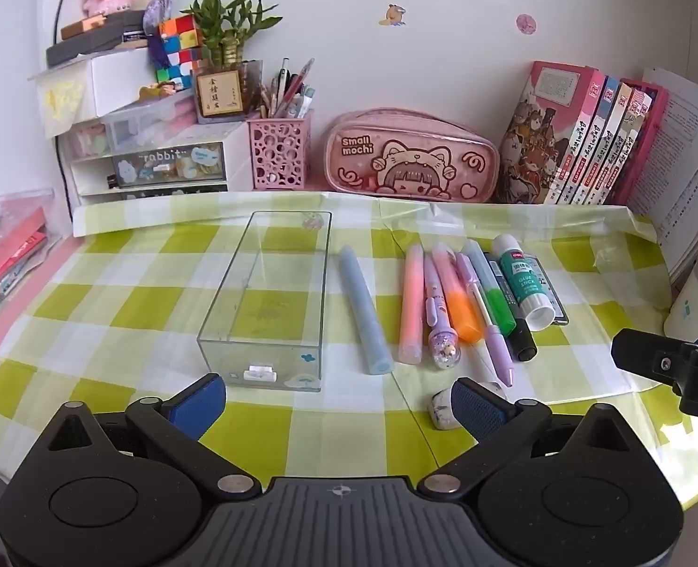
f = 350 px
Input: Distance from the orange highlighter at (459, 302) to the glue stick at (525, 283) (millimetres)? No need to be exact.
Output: 67 millimeters
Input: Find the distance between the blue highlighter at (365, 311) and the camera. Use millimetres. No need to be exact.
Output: 265 millimeters
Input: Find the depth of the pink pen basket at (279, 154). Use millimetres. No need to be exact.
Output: 432 millimeters
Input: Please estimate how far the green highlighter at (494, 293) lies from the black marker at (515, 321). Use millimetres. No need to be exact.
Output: 30 millimeters
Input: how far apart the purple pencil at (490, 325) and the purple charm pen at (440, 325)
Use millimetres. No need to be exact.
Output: 37 millimeters
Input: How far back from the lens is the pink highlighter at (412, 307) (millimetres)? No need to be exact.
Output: 267 millimeters
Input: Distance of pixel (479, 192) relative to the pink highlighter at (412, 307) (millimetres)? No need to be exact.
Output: 252 millimeters
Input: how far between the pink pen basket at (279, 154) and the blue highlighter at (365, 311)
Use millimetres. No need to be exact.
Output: 273 millimeters
